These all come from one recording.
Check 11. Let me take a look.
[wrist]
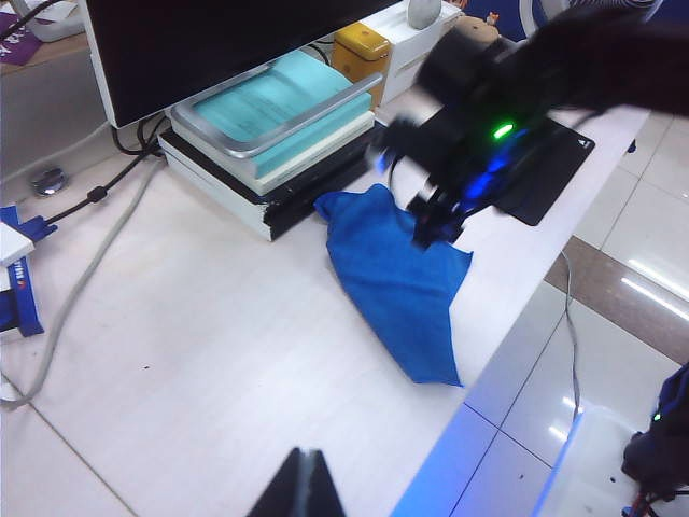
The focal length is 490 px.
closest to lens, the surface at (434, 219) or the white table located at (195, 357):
The surface at (434, 219)
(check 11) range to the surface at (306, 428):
20.4 inches
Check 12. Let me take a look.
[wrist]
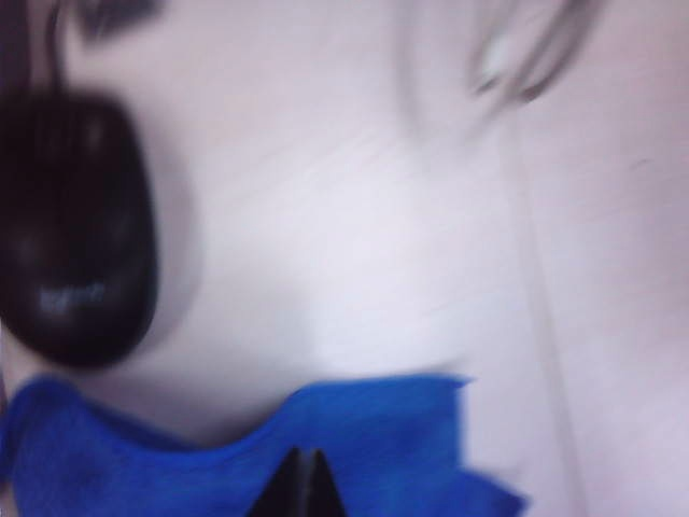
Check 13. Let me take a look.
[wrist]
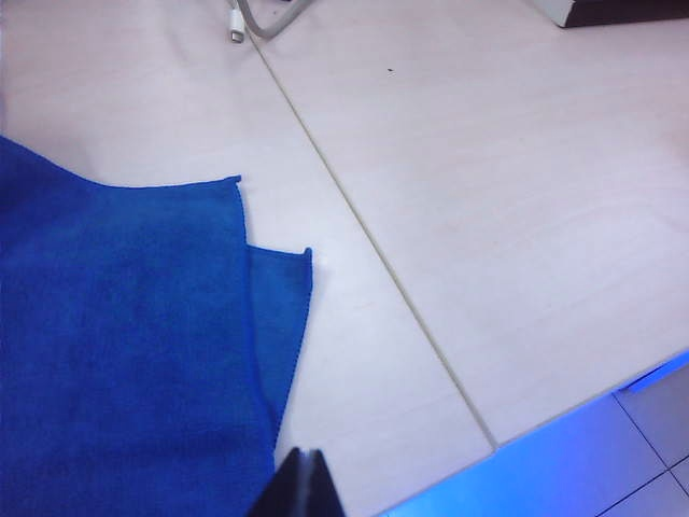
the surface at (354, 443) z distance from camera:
8.7 inches
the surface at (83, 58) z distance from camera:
13.6 inches
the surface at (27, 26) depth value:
14.1 inches
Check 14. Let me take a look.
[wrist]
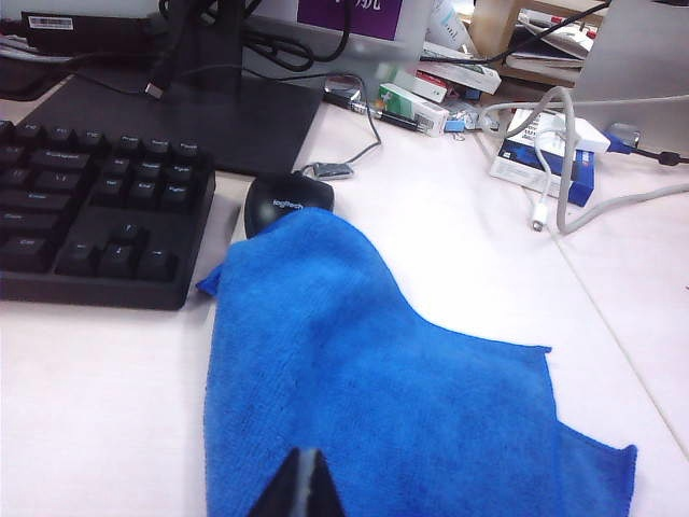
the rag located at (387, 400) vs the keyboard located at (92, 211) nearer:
The rag
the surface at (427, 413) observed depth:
9.1 inches
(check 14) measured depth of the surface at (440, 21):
25.4 inches
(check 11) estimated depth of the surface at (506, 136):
15.3 inches
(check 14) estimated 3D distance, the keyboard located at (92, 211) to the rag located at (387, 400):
8.1 inches
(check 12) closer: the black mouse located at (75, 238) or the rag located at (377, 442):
The black mouse
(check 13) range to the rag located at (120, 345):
8.6 inches
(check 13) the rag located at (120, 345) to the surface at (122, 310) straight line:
0.7 inches
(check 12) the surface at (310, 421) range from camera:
8.9 inches
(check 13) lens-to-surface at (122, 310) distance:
8.9 inches
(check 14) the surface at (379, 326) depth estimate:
10.4 inches
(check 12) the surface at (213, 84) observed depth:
8.8 inches
